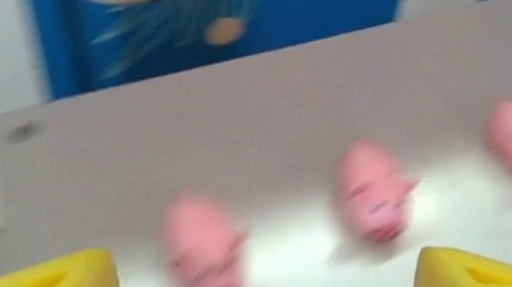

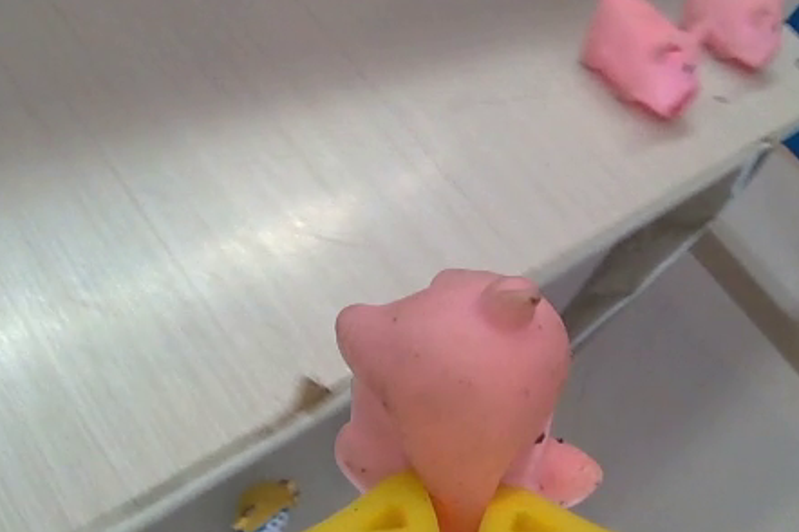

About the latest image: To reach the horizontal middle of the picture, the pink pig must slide left.
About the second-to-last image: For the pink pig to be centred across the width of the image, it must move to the left.
